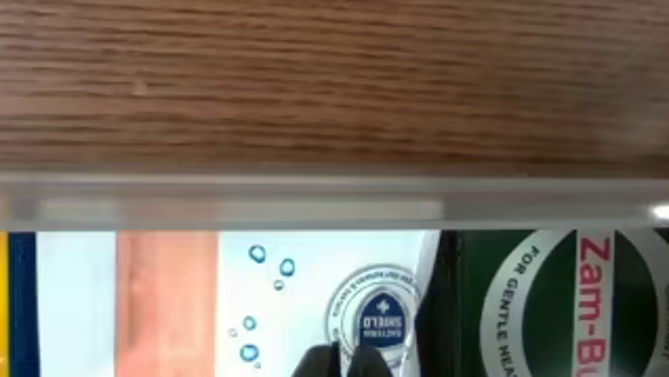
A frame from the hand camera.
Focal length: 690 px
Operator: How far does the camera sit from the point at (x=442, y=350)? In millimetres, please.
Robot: 172 millimeters
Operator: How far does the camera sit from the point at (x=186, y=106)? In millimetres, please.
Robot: 170 millimeters
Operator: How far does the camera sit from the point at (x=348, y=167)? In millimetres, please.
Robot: 179 millimeters
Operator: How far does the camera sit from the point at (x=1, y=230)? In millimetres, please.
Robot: 137 millimeters
